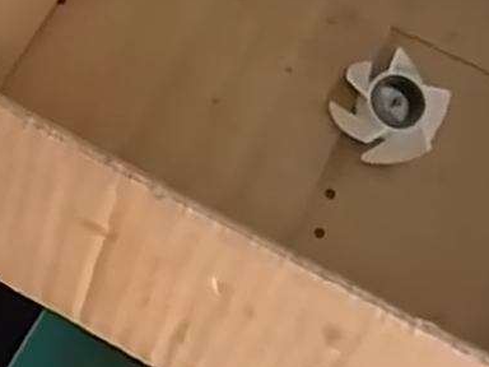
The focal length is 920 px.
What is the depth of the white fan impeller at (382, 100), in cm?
37.6
